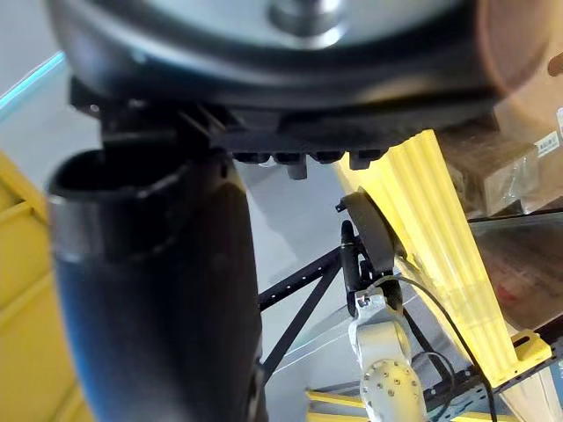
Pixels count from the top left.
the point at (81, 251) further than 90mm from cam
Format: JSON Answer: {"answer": false}
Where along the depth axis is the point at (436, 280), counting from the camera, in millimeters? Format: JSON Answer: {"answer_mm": 283}
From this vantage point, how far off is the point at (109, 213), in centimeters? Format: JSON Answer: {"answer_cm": 4.1}
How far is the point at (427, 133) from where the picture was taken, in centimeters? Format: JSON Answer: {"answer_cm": 20.0}
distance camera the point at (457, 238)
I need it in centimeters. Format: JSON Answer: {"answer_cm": 25.1}
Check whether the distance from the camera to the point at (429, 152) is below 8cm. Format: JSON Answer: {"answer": false}
